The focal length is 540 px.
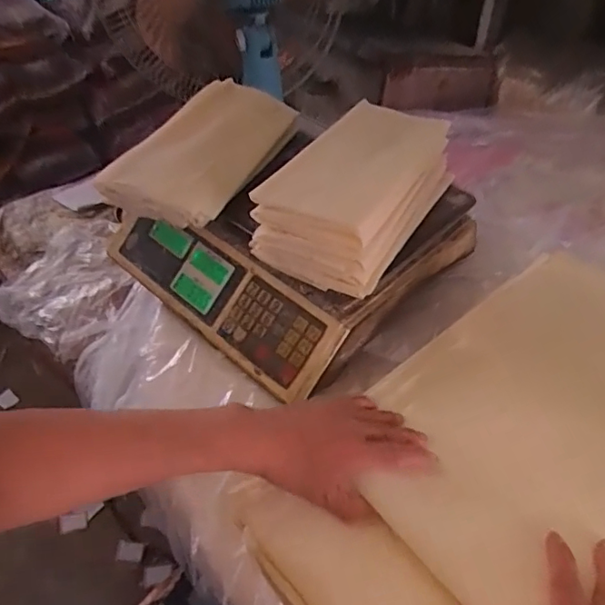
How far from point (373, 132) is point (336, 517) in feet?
1.311

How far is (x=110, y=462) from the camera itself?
384mm

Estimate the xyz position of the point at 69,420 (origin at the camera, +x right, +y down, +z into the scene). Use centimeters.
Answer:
(-16.5, 8.4, 38.6)

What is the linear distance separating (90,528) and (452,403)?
0.778m

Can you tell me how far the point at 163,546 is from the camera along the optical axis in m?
0.977

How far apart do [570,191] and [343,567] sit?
27.83 inches

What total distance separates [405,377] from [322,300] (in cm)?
11.1

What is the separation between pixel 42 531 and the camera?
0.983m

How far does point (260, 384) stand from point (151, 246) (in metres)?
0.216

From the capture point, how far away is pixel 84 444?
0.383 meters

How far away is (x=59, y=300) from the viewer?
2.442 feet

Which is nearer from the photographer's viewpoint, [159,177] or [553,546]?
[553,546]

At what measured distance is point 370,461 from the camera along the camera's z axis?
0.419 meters

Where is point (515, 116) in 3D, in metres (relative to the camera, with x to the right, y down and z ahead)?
(0.367, -0.320, 0.936)

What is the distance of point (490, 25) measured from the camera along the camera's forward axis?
1029 mm

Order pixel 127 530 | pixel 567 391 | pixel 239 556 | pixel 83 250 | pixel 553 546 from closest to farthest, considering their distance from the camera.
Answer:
pixel 553 546 → pixel 239 556 → pixel 567 391 → pixel 83 250 → pixel 127 530

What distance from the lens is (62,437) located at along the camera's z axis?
1.253 feet

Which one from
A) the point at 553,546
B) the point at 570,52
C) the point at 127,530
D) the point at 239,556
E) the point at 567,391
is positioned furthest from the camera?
the point at 570,52

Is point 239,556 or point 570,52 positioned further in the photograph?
point 570,52

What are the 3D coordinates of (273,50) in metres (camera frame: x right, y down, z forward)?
(-0.044, -0.384, 0.829)

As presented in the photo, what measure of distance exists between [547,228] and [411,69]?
386 mm

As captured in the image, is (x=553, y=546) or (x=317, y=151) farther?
(x=317, y=151)

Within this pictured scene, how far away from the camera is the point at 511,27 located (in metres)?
1.062
